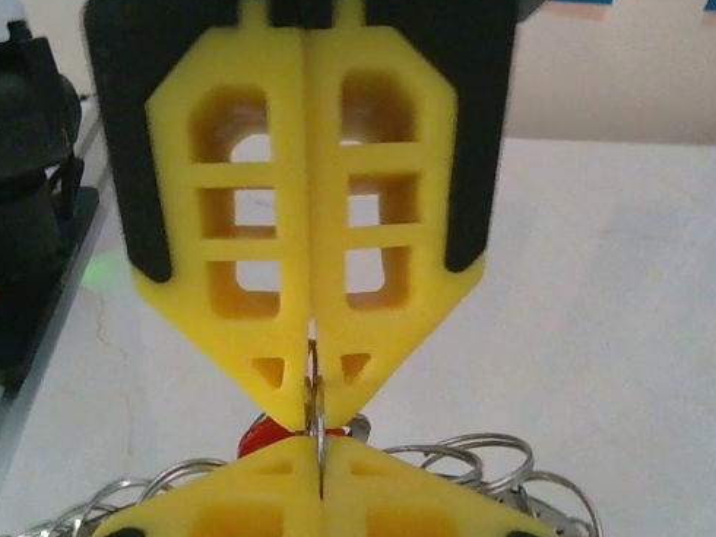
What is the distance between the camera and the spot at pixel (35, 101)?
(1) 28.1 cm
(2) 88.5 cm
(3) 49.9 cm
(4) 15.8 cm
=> 1
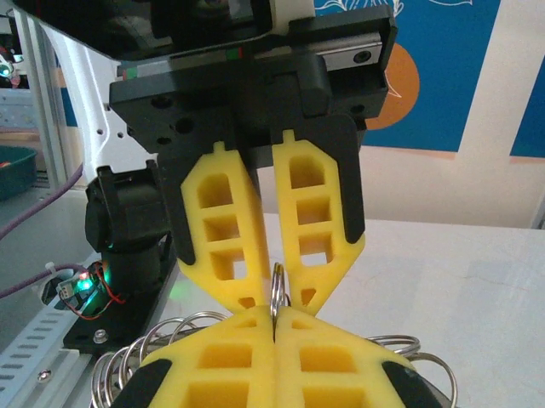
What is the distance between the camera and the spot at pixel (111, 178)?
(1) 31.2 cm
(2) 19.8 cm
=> 1
